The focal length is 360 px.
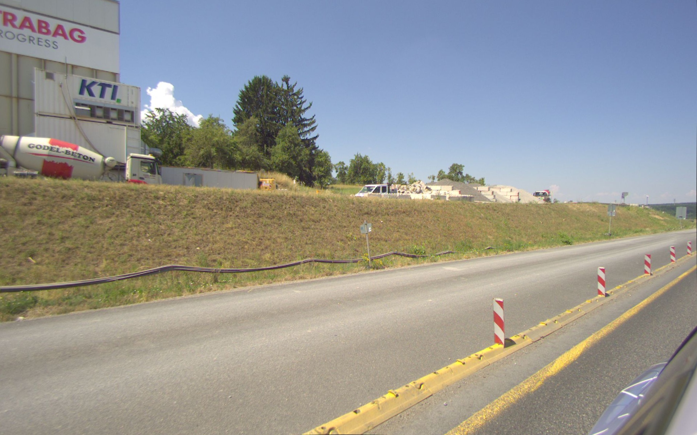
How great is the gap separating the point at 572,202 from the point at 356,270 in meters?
42.1

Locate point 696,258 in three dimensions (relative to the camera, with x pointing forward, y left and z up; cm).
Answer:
(1292, -1266, -155)

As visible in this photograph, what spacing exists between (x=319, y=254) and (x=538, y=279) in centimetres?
703

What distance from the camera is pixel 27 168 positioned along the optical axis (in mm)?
21045

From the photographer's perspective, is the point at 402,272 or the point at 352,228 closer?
the point at 402,272

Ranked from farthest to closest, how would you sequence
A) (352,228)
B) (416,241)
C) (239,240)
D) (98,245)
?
(416,241), (352,228), (239,240), (98,245)

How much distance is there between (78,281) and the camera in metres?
8.21

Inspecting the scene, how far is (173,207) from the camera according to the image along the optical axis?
38.8 ft

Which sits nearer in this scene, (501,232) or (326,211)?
(326,211)

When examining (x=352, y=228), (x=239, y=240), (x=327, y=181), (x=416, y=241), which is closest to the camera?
(x=239, y=240)

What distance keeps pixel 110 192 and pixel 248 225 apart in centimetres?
431

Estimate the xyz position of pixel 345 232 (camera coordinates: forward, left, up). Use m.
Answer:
(15.14, -0.05, -0.79)

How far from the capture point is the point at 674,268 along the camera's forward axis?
10264mm

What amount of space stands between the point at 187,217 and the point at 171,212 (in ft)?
1.61

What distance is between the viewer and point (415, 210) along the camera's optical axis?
65.8 feet

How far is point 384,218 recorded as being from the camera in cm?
1779

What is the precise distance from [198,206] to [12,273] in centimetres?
532

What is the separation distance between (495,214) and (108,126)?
94.1 feet

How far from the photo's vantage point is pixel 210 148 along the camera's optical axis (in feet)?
152

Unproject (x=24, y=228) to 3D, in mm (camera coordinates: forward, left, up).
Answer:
(8960, 7952, -363)

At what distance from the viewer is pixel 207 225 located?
11854 mm

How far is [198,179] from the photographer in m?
29.7

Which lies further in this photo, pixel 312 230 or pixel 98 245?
pixel 312 230
